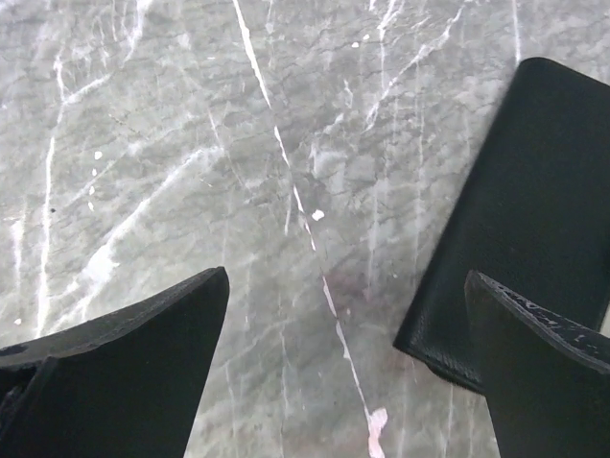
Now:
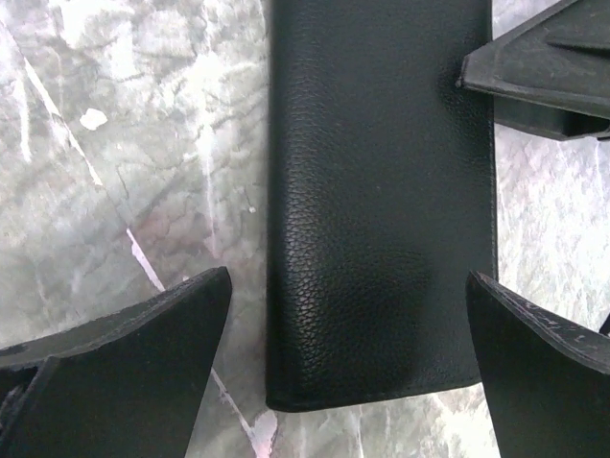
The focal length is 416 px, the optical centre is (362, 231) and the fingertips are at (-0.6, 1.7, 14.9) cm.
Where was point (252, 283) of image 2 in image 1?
[387, 322]
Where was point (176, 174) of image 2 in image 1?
[354, 248]
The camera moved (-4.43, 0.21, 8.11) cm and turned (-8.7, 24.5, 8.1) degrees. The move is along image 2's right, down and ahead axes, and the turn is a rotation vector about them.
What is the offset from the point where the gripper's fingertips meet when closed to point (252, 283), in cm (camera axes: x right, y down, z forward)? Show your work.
Same point in image 1: (387, 322)
Lens distortion: small
Corrected for the turn = (387, 322) rotated by (8.7, -24.5, -8.1) degrees = (213, 269)
Parallax in x = 213 - 252 = -39 px
Pixels from centre = 213 - 362 = -149 px
Depth = (focal length · move right - pixels from centre · move ahead) / parallax = (416 · (-4.43) - (-149) · 8.11) / (-39) = (-1842.88 - (-1208.39)) / (-39) = -634.49 / (-39) = 16.3 cm
Right of the camera = (x - centre x) · depth / focal length = (252 - 362) · 16.3 / 416 = -4.3 cm
Down from the camera = (y - centre y) · depth / focal length = (283 - 231) · 16.3 / 416 = 2.0 cm
Offset = (right, down, depth) - fingertips = (-4.3, 2.0, 16.3) - (-0.6, 1.7, 14.9) = (-3.7, 0.3, 1.4) cm
Would the fingertips close on that exact spot? maybe
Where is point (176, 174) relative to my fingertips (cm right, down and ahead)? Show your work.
Same point in image 1: (354, 248)
Lens distortion: small
Corrected for the turn = (354, 248) rotated by (8.7, -24.5, -8.1) degrees = (160, 197)
Parallax in y = 197 - 174 = 23 px
Pixels from centre = 197 - 231 = -34 px
Depth = (focal length · move down - pixels from centre · move ahead) / parallax = (416 · 0.21 - (-34) · 8.11) / 23 = (87.36 - (-275.74)) / 23 = 363.1 / 23 = 15.8 cm
Right of the camera = (x - centre x) · depth / focal length = (176 - 362) · 15.8 / 416 = -7.1 cm
Down from the camera = (y - centre y) · depth / focal length = (174 - 231) · 15.8 / 416 = -2.2 cm
Offset = (right, down, depth) - fingertips = (-7.1, -2.2, 15.8) - (-0.6, 1.7, 14.9) = (-6.5, -3.9, 0.9) cm
Would the fingertips close on that exact spot? no
